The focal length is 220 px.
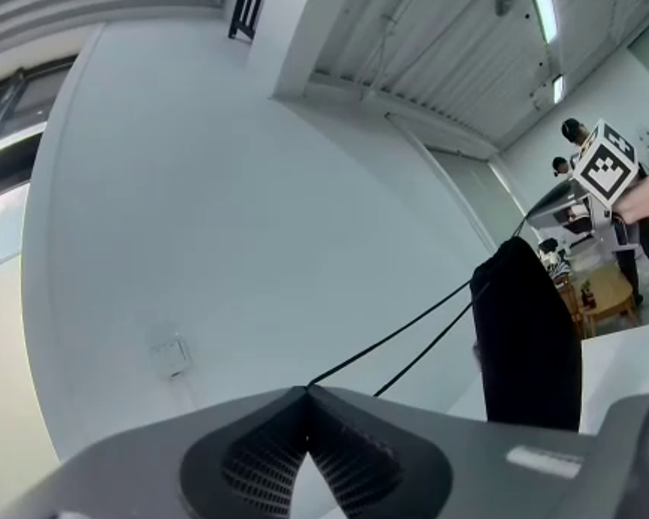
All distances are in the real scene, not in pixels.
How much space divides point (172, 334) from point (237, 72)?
1630mm

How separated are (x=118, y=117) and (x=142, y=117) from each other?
11.8cm

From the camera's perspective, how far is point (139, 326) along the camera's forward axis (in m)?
0.452

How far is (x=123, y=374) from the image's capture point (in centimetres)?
38.2

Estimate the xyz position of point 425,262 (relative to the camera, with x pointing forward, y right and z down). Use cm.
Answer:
(106.9, 49.7, 1.1)

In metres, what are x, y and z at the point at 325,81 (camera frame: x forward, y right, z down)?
(1.356, 0.029, -1.247)

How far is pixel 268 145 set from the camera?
0.957 m

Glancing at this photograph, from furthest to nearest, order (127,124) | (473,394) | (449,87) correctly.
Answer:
(449,87), (127,124), (473,394)

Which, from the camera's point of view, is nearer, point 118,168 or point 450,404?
point 118,168

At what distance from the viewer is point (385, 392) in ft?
2.173

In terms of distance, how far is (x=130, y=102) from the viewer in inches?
29.12

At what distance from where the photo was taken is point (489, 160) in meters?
4.072

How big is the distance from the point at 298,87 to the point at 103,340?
1.549 metres

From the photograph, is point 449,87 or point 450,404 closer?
point 450,404

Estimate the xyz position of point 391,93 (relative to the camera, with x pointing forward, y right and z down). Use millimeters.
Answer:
(1915, 674, -1624)

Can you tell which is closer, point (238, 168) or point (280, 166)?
point (238, 168)

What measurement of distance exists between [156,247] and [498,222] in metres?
3.483

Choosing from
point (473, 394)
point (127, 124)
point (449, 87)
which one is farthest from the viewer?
point (449, 87)

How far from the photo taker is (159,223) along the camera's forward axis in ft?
1.935

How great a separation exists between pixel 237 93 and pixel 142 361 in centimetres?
137.8

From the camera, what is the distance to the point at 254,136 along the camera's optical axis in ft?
3.110

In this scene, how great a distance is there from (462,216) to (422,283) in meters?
0.946

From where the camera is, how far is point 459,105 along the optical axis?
2530 mm
